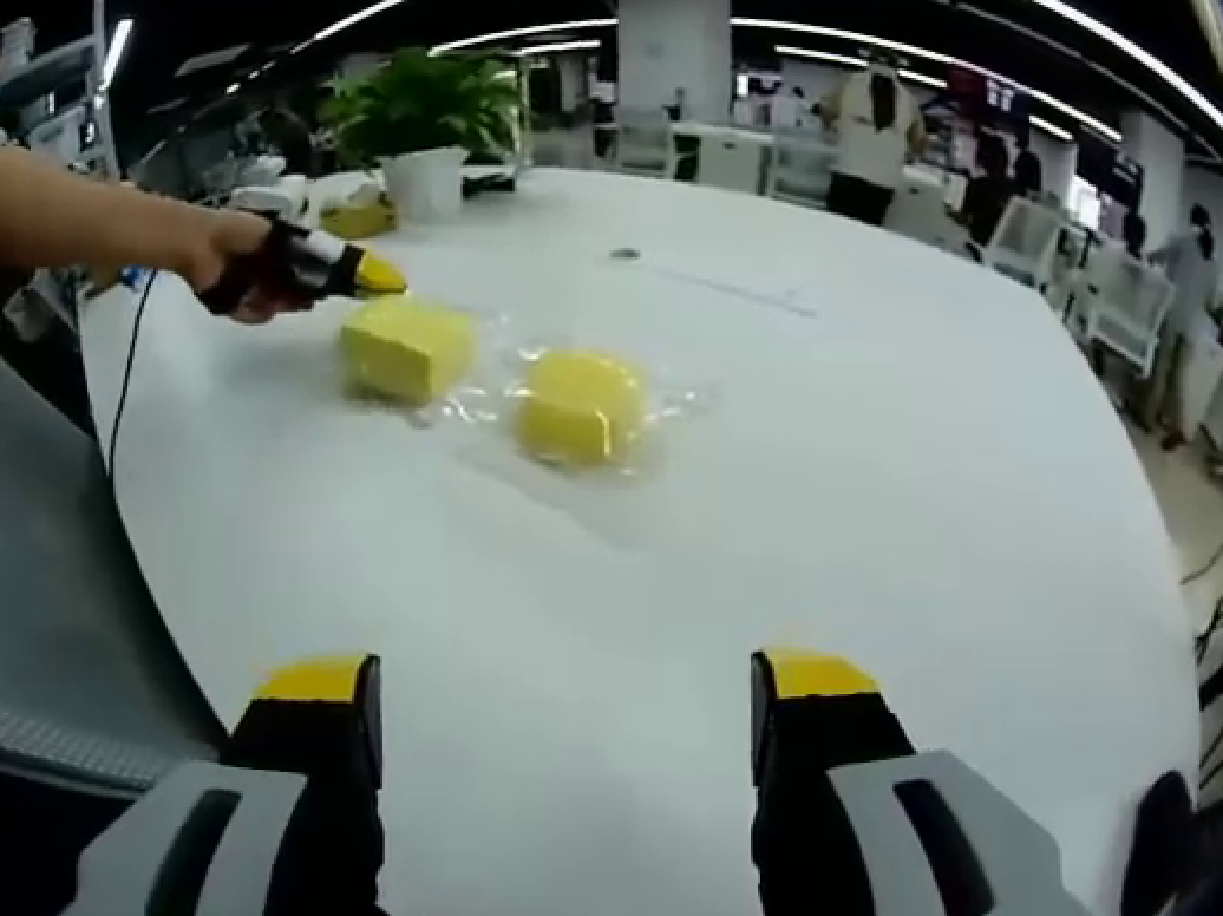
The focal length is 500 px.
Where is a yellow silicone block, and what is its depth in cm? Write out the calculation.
Location: (584, 400)
Endpoints: (523, 399), (642, 419)
Apparent size = √((642 − 523)² + (419 − 399)²) = 121 px
Physical size ≈ 7.2 cm
Depth = focal length × physical size / apparent size = 500 × 7.2 / 121 = 29.8 cm
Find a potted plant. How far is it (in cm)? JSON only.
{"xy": [426, 112], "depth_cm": 66.6}
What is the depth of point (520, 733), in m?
0.17
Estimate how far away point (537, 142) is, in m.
4.72
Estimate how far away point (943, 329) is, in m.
0.45
